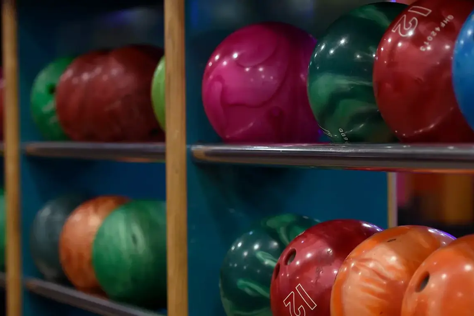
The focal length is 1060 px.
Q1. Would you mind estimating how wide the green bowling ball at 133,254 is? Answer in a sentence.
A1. It's about 0.22 metres across.

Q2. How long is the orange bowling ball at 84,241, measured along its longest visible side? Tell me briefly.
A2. 0.20 metres or so.

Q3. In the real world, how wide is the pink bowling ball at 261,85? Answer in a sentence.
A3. I'd say 0.23 metres.

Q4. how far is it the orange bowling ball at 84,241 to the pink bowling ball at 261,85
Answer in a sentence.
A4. I get 0.61 metres.

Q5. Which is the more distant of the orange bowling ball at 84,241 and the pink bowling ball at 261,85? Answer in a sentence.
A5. It's the orange bowling ball.

